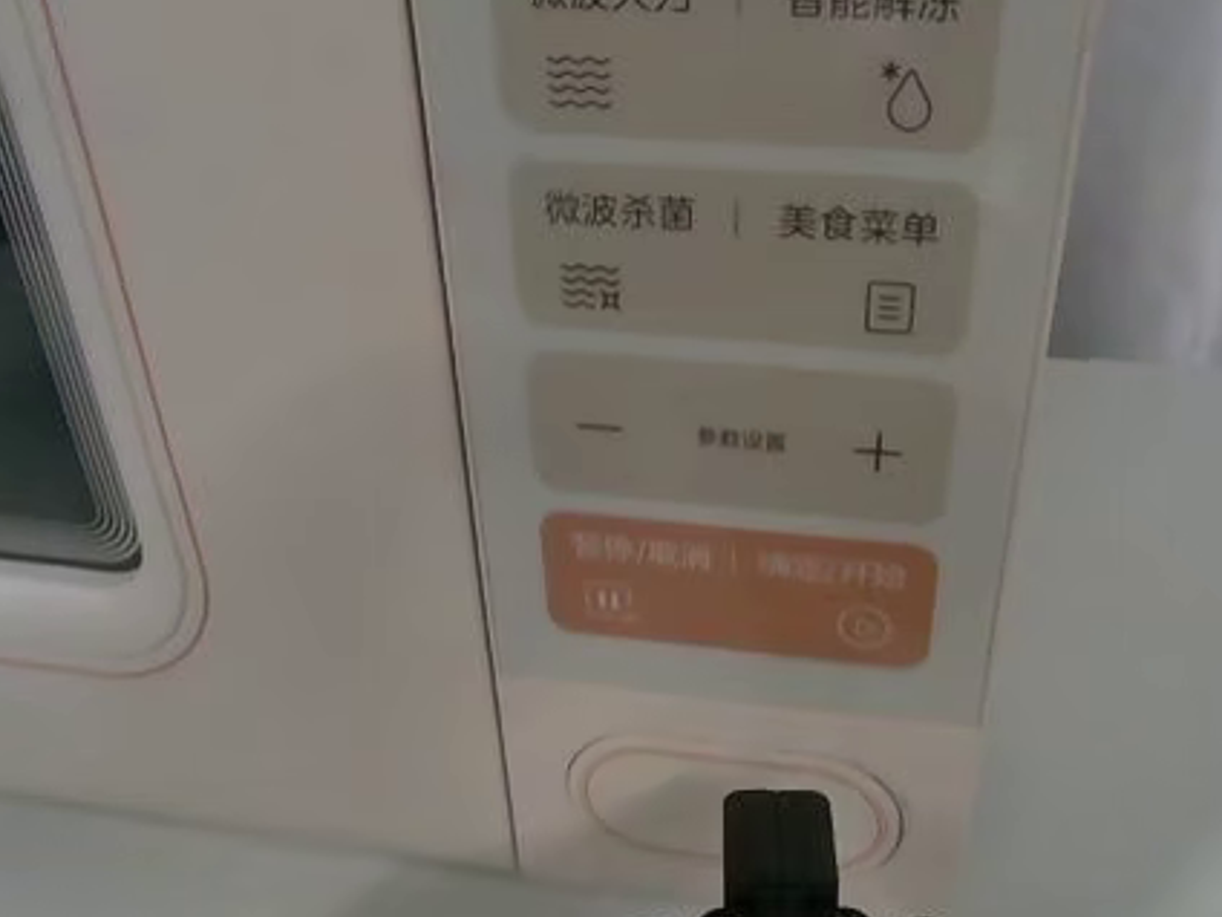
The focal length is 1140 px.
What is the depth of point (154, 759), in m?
0.220
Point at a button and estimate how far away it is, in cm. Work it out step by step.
Position in the image: (626, 428)
Endpoints: (530, 420), (947, 454)
Size in the image = sqrt((947 - 530)**2 + (454 - 420)**2) = 418 px
True size ~ 5.8 cm
Depth = focal length * true size / size in the image = 1140 * 5.8 / 418 = 15.8 cm
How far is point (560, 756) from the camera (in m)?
0.196
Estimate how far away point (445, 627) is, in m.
0.186
